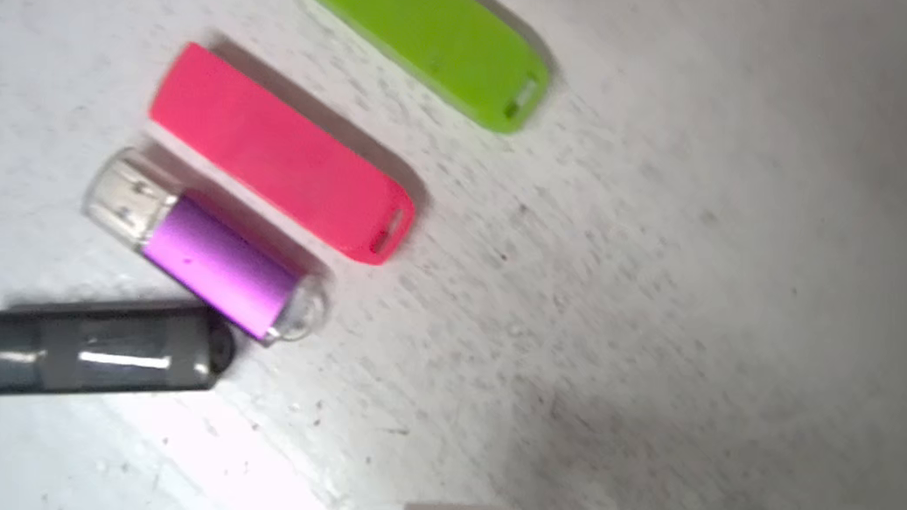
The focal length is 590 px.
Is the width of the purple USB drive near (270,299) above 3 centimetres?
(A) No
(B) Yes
A

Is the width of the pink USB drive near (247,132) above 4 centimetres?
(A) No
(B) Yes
A

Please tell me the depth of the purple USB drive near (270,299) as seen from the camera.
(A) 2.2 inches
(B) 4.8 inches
B

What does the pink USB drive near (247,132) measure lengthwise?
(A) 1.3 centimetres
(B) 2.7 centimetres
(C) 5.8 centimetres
C

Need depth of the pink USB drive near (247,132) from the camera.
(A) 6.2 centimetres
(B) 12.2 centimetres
B

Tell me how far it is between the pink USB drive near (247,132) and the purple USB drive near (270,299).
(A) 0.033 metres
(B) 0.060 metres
A

